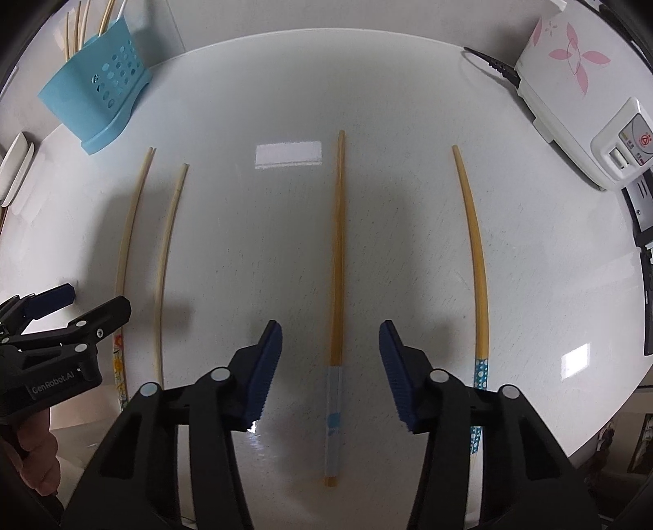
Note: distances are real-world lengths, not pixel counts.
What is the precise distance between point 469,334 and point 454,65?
0.328m

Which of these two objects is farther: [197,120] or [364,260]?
[197,120]

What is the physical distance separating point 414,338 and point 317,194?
0.108 metres

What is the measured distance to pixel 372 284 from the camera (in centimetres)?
14.4

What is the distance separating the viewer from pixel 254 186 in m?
0.161

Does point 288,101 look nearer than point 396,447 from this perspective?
No

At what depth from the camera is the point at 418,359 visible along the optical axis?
8.6cm

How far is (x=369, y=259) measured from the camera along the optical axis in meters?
0.148

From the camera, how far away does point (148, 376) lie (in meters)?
0.124

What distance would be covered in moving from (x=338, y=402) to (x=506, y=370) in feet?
0.374

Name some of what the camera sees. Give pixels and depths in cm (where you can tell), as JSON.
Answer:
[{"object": "white rice cooker", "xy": [570, 89]}, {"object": "blue slotted holder", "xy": [98, 101]}, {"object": "white countertop", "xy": [407, 245], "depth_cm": 15.1}]

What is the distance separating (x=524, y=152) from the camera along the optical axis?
182mm

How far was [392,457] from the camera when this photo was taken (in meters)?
0.115

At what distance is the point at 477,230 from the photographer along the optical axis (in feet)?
0.509

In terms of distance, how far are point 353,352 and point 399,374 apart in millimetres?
54

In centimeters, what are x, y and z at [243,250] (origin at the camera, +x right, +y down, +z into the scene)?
(-5.5, -0.9, 14.9)

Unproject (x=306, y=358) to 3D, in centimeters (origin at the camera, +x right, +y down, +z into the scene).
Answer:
(-1.4, 5.2, 13.2)

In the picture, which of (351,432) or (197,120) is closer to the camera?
(351,432)
